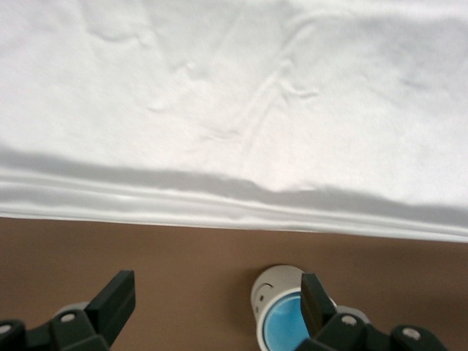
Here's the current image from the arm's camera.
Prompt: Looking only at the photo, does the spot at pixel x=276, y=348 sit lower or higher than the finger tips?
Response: The spot at pixel x=276, y=348 is lower in the photo.

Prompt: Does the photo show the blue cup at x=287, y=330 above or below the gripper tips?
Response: In the photo, the blue cup at x=287, y=330 is below the gripper tips.

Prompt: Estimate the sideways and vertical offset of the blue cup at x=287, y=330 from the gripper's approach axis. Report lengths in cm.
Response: You'd move 6.5 centimetres right and 11.1 centimetres down.

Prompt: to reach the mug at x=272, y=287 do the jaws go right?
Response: yes

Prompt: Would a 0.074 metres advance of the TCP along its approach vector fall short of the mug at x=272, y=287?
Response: yes

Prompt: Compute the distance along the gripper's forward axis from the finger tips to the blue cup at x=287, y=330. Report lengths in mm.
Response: About 126 millimetres.

